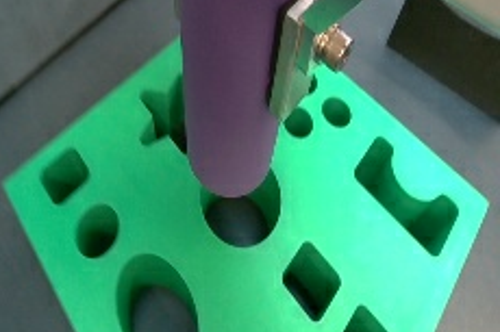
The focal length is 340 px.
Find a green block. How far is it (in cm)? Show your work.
Location: (366, 248)
Opposite edges: (20, 218), (481, 218)
Size in the image = 481 - 20 = 461 px
Actual size: about 29.1 cm
Distance from the camera = focal length * actual size / size in the image = 340 * 29.1 / 461 = 21.5 cm
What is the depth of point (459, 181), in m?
0.228
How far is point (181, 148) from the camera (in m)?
0.285
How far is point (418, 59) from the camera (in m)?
0.340
